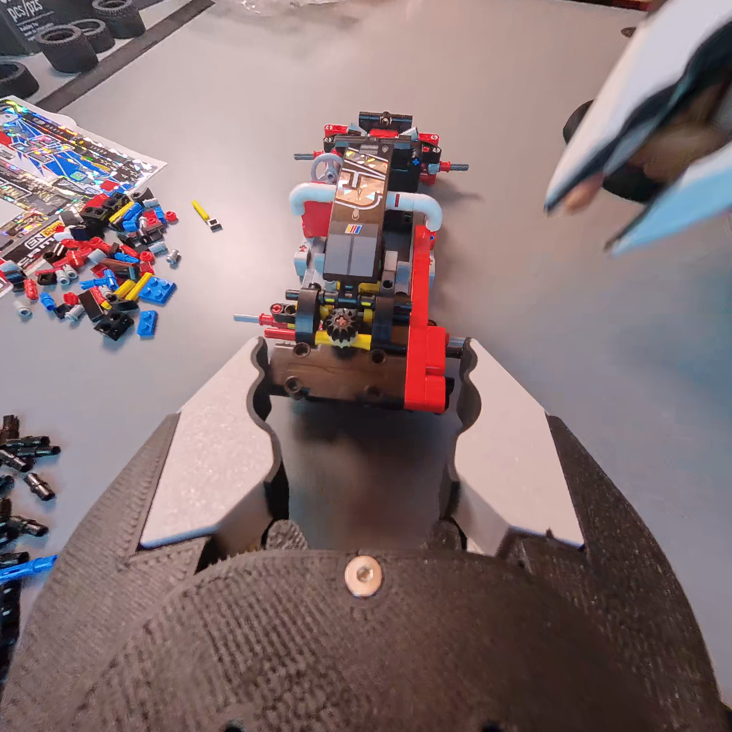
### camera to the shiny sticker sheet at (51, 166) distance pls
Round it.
Looks like 0.24m.

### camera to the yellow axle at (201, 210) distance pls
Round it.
Looks like 0.23m.

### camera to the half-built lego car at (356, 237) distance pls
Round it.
Looks like 0.13m.

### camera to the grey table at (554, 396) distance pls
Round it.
Looks like 0.17m.

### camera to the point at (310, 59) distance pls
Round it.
Looks like 0.34m.

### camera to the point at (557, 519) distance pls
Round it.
Looks like 0.06m.

